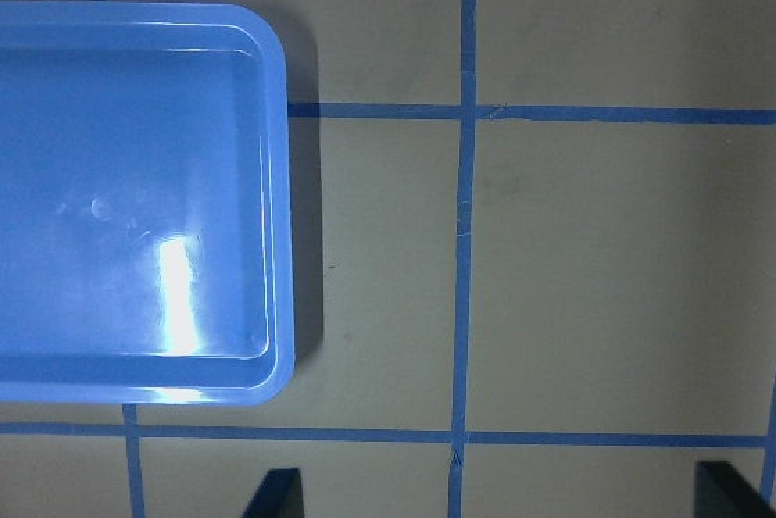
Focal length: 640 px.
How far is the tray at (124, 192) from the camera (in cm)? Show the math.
True size ≈ 26.7 cm
Edge pixels: (147, 3), (147, 404)
Size in the image = 404 − 3 = 401 px
Distance = focal length × true size ÷ size in the image = 640 × 26.7 ÷ 401 = 42.6 cm
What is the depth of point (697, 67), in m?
0.43
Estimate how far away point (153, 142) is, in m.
0.44
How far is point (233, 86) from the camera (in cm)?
43.2
